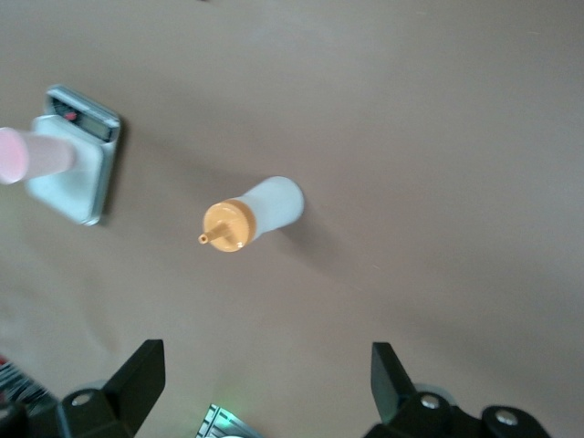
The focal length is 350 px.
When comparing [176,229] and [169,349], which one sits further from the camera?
[169,349]

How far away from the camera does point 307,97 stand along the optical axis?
461 millimetres

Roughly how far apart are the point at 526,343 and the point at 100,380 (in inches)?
30.81

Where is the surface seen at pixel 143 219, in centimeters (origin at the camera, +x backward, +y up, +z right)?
(-59.9, 0.2, -25.6)

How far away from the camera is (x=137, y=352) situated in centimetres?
13.5

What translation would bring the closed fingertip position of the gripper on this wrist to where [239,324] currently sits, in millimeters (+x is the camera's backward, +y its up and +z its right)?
(-419, -112, -80)

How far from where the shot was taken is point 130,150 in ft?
1.885

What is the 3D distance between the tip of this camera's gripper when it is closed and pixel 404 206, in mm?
334

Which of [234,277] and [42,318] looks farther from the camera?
[42,318]

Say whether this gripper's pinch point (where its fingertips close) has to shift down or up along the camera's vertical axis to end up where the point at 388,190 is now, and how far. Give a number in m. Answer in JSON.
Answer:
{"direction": "up", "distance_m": 0.099}

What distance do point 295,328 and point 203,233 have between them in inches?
8.26

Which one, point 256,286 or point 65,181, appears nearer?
point 256,286

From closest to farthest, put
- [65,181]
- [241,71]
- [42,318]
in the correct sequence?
1. [241,71]
2. [65,181]
3. [42,318]

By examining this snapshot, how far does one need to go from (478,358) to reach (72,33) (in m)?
0.776

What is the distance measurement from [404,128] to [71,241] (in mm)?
629

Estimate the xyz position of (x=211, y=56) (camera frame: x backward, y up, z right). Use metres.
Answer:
(-0.492, 0.230, -0.116)

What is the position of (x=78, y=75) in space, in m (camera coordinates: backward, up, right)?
(-0.576, 0.239, -0.354)

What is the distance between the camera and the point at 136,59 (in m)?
0.533

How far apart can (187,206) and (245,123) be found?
16.7 cm

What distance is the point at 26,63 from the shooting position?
60.6 cm

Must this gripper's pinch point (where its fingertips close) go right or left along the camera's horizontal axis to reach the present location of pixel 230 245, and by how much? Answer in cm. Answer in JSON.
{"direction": "left", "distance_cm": 5.5}

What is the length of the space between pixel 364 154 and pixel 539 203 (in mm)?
208

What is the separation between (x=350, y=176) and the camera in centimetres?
46.5

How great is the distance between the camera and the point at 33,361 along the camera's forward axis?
80.1 centimetres

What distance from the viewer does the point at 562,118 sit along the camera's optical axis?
376mm

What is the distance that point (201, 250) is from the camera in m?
0.574

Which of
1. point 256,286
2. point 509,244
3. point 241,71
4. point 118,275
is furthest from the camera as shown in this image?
point 118,275
